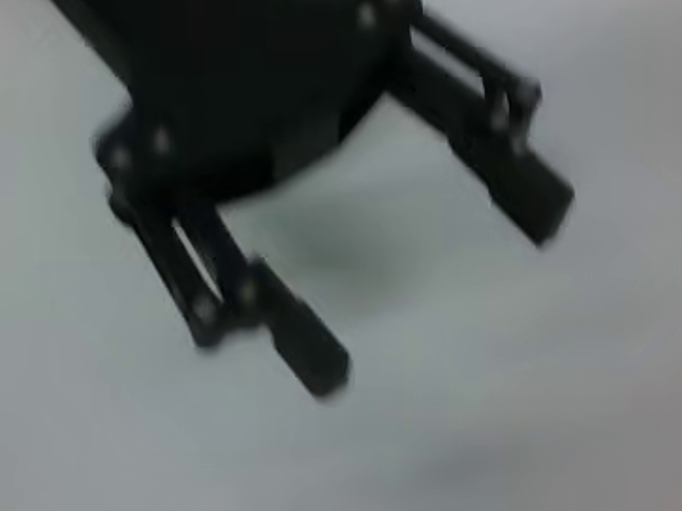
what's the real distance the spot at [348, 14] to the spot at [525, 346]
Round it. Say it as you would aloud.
Twelve centimetres.
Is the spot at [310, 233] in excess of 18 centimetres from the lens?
Yep.
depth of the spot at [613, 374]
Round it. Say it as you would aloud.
Thirty-two centimetres.
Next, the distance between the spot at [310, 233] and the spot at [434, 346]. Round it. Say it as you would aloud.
Six centimetres.
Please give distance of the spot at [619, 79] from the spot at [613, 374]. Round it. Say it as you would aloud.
Eleven centimetres.
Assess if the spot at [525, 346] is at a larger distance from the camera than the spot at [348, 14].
Yep.
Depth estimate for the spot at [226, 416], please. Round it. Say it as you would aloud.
Thirty-four centimetres.
